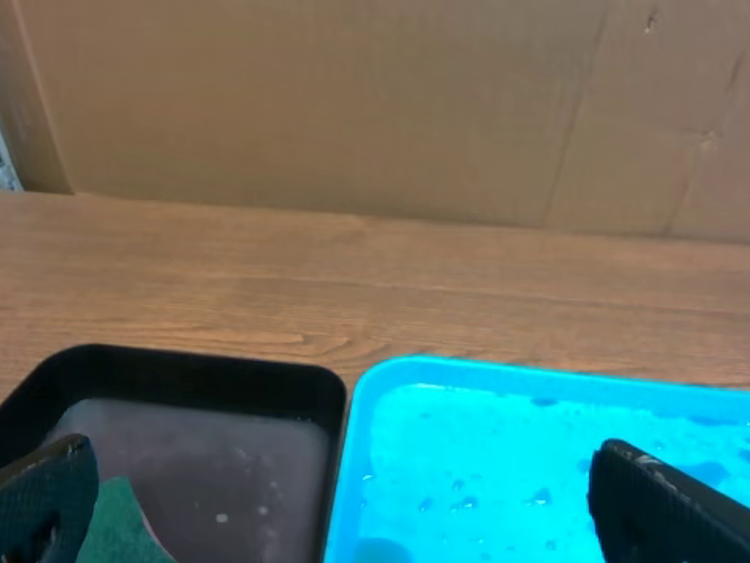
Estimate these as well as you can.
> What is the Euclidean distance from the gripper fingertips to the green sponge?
About 17.5 cm.
